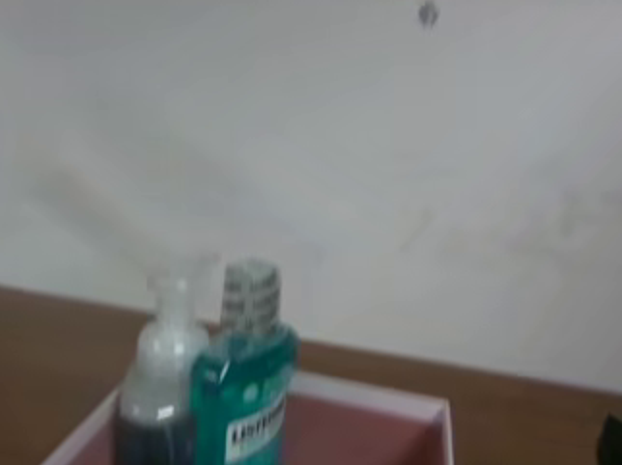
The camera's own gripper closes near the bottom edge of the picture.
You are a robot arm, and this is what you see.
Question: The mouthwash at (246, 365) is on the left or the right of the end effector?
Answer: left

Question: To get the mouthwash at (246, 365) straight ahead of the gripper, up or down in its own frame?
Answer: down

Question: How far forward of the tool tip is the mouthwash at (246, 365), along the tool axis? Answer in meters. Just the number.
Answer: 0.201

